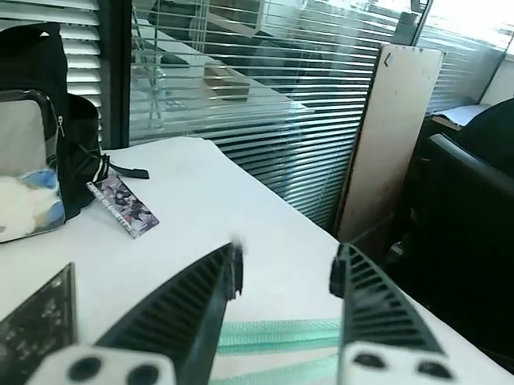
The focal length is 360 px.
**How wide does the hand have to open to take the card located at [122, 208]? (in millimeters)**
Around 44mm across.

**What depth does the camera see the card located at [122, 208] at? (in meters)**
About 0.494m.

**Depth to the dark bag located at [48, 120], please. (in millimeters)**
The camera is 399mm from the dark bag located at [48, 120].

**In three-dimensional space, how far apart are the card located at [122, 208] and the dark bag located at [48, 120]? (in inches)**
approx 5.7in

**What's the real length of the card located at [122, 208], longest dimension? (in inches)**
3.7in, roughly.

